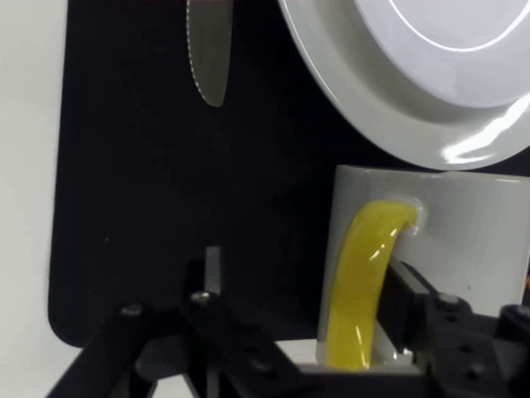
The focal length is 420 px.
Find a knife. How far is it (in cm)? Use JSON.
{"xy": [210, 54], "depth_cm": 18.7}
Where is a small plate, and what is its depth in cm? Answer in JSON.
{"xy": [465, 67], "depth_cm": 20.9}
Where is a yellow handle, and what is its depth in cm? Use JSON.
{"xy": [360, 288], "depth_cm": 16.4}
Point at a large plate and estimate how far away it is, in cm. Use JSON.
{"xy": [435, 138], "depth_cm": 21.2}
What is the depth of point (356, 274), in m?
0.17
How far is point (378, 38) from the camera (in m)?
0.18
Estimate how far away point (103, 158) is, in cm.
17.9
